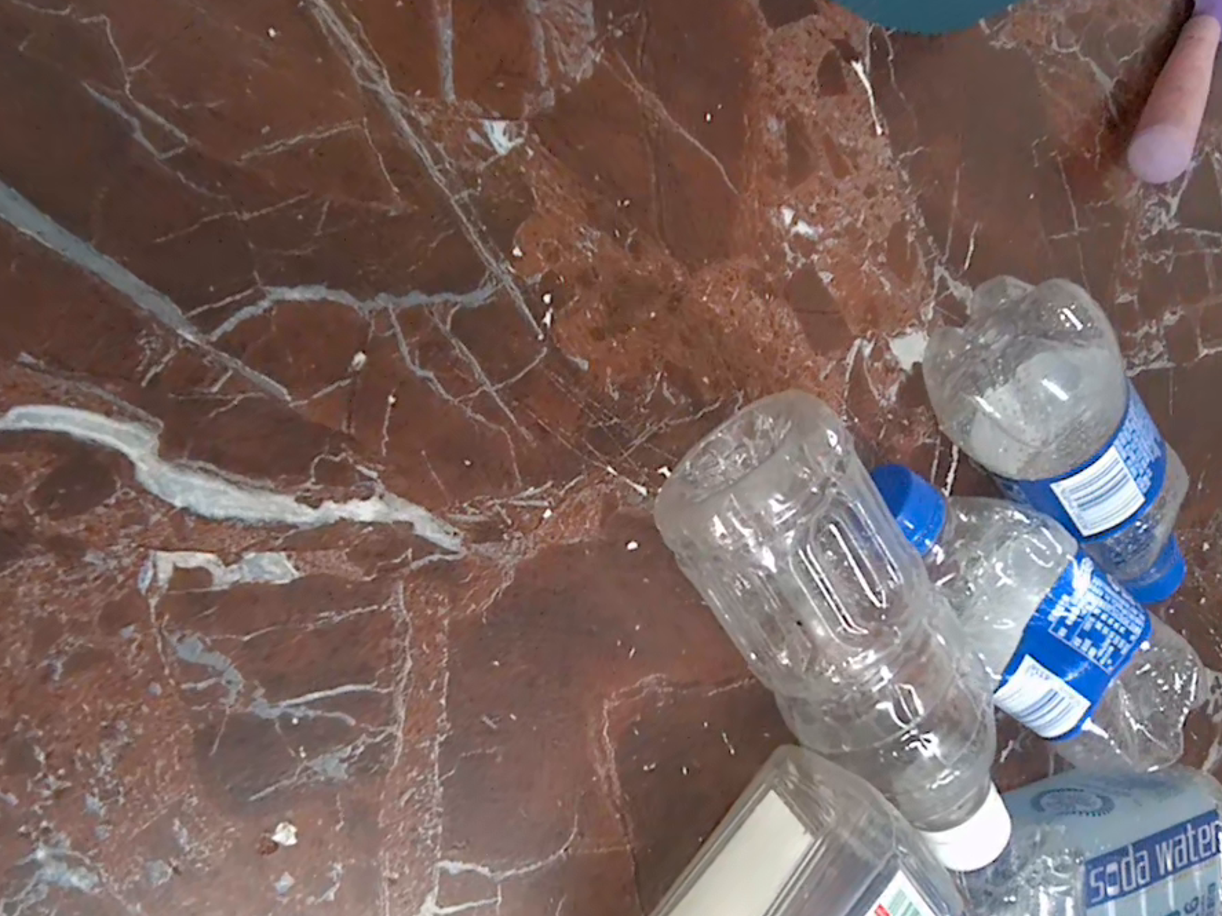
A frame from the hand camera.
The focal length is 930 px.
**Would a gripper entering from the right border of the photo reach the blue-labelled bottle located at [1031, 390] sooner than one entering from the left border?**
Yes.

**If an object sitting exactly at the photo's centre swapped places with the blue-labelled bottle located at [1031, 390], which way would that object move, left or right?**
Right.

